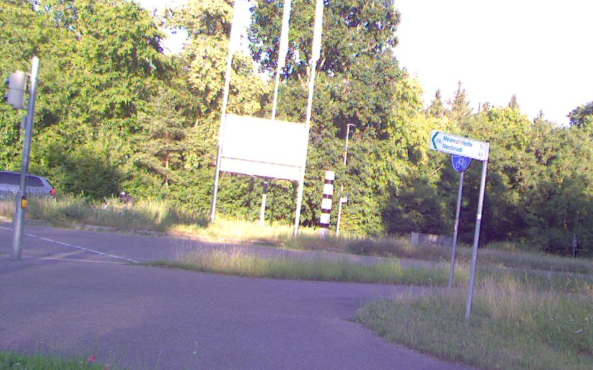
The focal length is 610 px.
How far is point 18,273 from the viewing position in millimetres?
10010

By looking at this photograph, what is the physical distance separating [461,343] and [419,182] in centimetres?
5556

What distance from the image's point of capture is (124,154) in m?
44.8

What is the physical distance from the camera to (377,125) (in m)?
52.6

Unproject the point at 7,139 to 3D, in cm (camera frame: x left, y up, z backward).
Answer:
(1789, 262, -4127)

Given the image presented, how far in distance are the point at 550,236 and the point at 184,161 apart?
3670 cm

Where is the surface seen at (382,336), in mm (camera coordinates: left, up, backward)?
(-1055, -1783, -7304)

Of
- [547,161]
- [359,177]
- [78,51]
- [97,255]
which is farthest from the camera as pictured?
[547,161]

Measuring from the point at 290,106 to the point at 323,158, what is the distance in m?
4.43

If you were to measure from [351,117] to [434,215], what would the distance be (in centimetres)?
1093

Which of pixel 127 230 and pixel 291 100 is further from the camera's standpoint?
pixel 291 100

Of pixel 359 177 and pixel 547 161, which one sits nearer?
pixel 359 177

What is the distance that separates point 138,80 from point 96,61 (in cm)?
434

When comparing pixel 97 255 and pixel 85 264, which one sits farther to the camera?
pixel 97 255

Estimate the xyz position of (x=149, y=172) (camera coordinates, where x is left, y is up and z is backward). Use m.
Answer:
(10.84, 0.76, -47.84)

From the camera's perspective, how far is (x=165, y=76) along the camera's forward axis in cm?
5284

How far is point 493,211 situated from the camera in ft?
206

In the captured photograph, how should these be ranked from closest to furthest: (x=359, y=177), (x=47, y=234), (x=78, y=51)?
(x=47, y=234), (x=359, y=177), (x=78, y=51)

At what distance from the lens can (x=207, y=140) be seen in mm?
46679

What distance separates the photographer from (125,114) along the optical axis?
5118 centimetres

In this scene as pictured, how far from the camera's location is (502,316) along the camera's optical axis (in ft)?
28.5

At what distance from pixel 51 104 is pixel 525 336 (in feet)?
137

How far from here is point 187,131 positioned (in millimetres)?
47680
